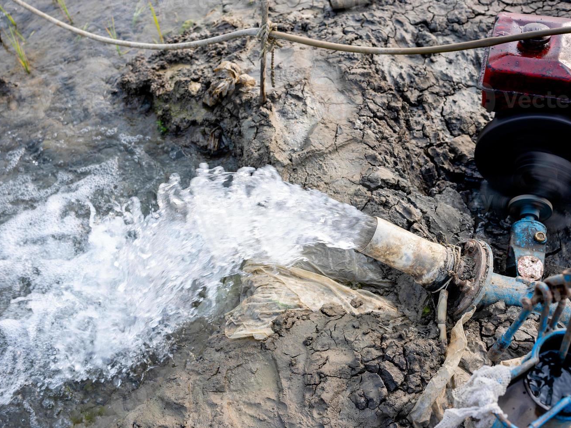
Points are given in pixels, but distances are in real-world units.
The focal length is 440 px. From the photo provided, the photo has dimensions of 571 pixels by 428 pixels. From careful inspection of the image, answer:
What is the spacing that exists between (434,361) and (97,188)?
2.53 m

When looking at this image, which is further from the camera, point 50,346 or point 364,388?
point 50,346

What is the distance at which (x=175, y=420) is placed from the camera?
6.33ft

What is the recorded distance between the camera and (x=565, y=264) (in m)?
2.73

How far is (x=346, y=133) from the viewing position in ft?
9.66

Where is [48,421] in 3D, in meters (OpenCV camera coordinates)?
(-1.18, 1.03, 2.19)

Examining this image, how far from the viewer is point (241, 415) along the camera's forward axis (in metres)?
1.91

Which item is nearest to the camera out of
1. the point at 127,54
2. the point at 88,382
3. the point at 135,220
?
the point at 88,382

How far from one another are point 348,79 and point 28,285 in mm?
2552

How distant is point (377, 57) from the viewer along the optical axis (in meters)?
3.37

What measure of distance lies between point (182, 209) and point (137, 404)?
1.18 m

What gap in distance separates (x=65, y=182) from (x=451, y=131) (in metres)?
2.87

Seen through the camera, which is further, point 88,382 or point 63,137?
point 63,137

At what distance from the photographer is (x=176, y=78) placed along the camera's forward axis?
351 centimetres

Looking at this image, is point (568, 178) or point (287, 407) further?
point (568, 178)

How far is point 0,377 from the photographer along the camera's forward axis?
234 centimetres

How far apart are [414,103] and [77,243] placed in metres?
2.60

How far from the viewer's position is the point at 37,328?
253 centimetres

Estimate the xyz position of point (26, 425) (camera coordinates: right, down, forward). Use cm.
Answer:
(-129, 105, 217)

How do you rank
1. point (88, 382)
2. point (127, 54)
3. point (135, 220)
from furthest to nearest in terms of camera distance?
1. point (127, 54)
2. point (135, 220)
3. point (88, 382)

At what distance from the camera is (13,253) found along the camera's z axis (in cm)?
291

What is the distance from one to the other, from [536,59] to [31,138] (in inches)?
140

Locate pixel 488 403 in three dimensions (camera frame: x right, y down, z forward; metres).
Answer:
(0.64, 0.60, 1.42)
